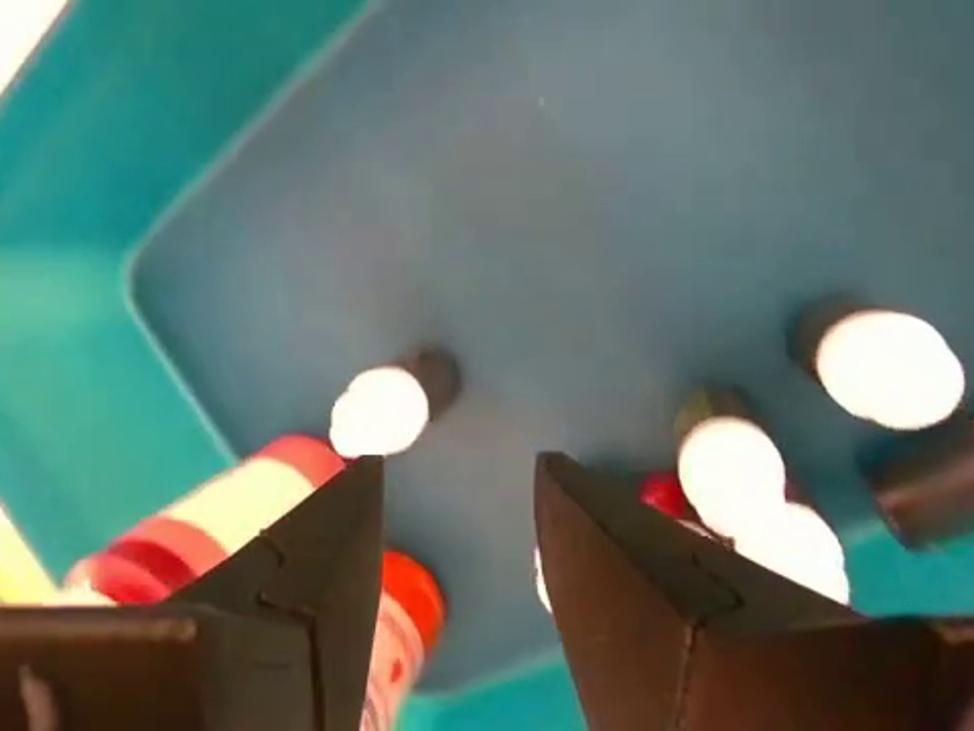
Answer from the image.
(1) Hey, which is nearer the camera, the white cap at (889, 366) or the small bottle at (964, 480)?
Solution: Pretty sure it's the white cap.
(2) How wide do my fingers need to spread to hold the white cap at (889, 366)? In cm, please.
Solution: Probably around 2.3 cm.
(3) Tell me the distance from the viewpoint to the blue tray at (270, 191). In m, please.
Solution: Its depth is about 0.176 m.
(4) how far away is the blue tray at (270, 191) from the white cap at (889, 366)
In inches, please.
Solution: Roughly 5.6 in in a straight line.
